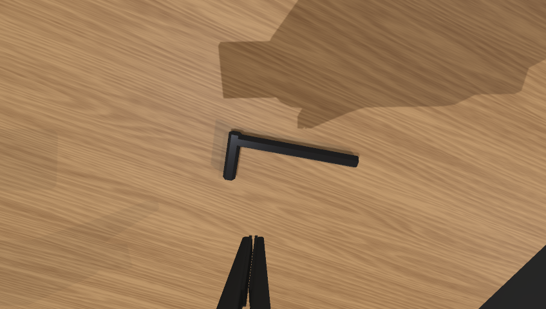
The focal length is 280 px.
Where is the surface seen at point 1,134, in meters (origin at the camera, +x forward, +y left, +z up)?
(0.191, 0.185, 0.013)

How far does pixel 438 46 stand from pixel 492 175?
0.105 metres

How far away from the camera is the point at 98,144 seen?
19.4cm

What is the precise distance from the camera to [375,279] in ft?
0.799

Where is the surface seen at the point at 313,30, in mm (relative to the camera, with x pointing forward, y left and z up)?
(162, -24, 72)

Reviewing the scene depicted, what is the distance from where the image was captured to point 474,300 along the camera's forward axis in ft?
0.831

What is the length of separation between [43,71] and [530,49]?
0.295 m

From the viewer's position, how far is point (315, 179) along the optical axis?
20.3cm

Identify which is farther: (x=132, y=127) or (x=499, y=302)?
(x=499, y=302)

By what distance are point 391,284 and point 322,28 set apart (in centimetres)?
21.9

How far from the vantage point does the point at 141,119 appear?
0.609 feet

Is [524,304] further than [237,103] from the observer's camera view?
Yes

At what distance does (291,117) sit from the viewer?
0.184 m

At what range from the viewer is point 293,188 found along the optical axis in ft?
0.677

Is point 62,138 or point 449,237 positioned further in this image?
point 449,237

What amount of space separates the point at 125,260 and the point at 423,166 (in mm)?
248

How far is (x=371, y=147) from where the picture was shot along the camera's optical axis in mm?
192

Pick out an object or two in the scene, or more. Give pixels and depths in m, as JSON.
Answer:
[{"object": "hex key", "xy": [279, 149], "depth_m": 0.185}]
